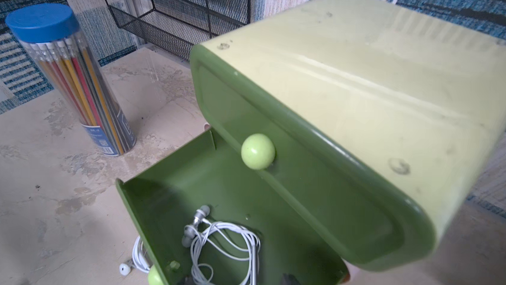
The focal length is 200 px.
Prompt: What's the distance from my viewpoint to the round knob at 257,150 (inches)? Round it. Number only.
Response: 5

Prompt: What's the grasp width for the round knob at 257,150 (inches)? Round it. Number only.
Response: 1

